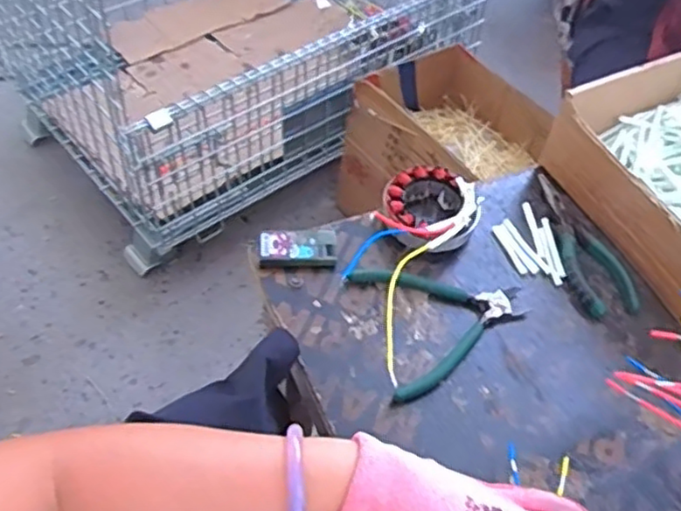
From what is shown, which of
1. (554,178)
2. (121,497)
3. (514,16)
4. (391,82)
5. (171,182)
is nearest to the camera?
(121,497)

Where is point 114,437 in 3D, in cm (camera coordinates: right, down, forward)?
(-13.4, 10.7, 39.1)

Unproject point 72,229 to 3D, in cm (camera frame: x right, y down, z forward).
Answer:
(-53.2, -5.1, 131.3)

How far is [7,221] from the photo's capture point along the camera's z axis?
1.312 meters

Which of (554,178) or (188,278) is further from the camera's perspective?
(188,278)

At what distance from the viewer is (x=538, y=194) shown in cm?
66.2

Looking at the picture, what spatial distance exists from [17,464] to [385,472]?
201mm

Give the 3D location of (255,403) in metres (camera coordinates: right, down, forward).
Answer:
(-0.059, 0.104, 0.464)

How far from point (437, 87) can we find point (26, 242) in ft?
2.798

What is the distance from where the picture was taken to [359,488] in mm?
379

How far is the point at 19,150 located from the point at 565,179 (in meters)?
1.209

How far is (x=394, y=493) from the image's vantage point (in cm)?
37.9

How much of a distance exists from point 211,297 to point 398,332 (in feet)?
2.411

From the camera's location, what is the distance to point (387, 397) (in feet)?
1.692

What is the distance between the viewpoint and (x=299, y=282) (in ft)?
1.886

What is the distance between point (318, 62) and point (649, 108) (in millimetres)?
593

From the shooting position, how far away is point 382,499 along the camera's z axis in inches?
14.85

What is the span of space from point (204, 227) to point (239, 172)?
4.67 inches

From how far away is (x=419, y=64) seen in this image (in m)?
1.254

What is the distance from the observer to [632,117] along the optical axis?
0.680 meters

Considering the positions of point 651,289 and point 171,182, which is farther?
point 171,182

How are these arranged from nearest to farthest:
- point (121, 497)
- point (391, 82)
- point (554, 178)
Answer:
point (121, 497), point (554, 178), point (391, 82)
